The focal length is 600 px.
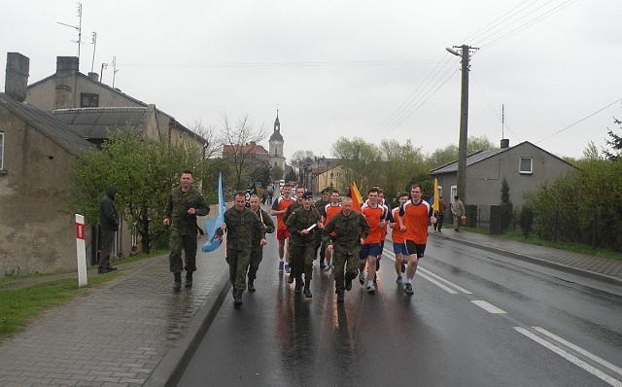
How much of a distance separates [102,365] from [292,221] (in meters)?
4.89

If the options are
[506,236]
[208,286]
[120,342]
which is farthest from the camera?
[506,236]

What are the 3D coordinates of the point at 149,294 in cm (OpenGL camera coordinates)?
(-240, -149, -890)

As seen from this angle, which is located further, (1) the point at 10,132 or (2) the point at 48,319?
(1) the point at 10,132

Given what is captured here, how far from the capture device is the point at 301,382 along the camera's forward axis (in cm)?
530

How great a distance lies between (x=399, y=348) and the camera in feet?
21.3

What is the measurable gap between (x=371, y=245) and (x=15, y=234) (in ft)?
45.7

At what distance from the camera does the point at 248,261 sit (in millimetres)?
8867

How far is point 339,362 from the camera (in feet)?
19.5

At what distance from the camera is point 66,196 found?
19516 mm

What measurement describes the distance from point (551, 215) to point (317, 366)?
17.8m

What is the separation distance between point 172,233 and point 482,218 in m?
26.8

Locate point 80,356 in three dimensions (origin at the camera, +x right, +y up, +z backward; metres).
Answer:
(-2.09, -1.47, -5.41)

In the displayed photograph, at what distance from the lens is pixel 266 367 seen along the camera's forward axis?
5742mm

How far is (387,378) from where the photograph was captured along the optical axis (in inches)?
213

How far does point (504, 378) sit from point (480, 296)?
4784mm

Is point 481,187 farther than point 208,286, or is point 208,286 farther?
point 481,187

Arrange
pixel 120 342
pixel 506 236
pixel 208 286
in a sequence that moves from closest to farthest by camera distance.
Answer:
pixel 120 342 < pixel 208 286 < pixel 506 236

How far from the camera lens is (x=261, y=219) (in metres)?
9.55

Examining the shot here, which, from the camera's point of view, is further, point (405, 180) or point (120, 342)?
point (405, 180)

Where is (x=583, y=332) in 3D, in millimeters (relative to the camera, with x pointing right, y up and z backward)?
(3449, -1752, -7574)

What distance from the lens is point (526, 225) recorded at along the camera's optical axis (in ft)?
77.0

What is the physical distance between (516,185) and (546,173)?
242 cm
